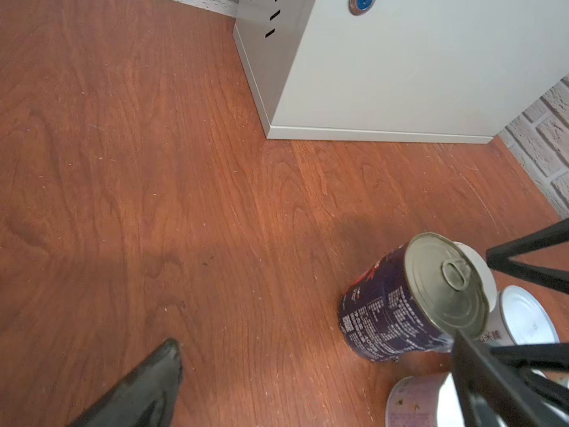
**Question:** In gripper-forward terms, how far away is the navy can seen at [417, 297] from the tips? I need it in millimetres. Just the number.
**Answer:** 73

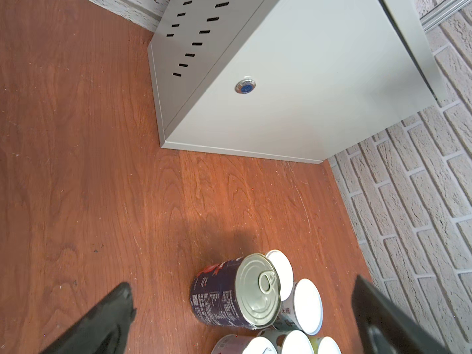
**Question:** In gripper-forward terms, how far away is the navy can seen at [234, 292] from the tips? I need it in millimetres. Just the number.
**Answer:** 99

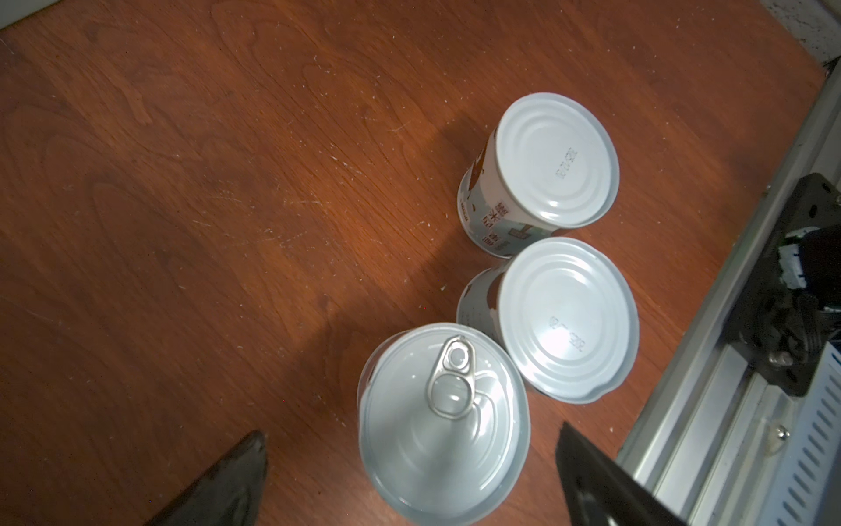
**Question:** In gripper-forward terms, how far away is the pale lid seen at [556, 152] from the tips? I need it in millimetres. Just the number.
**Answer:** 112

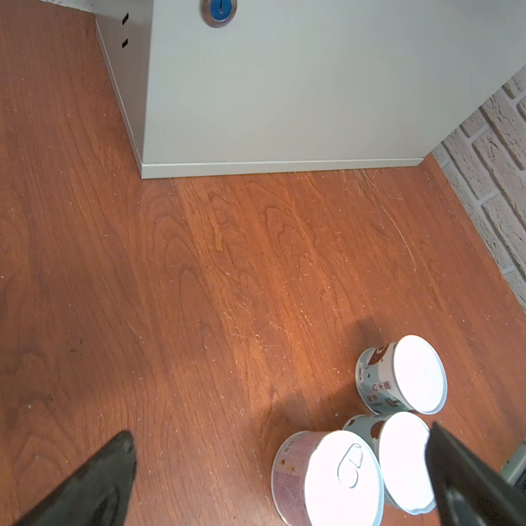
**Question:** In gripper-forward terms, how far away is the pale lid seen at [405, 433] from the tips? I need it in millimetres. Just the number.
**Answer:** 120

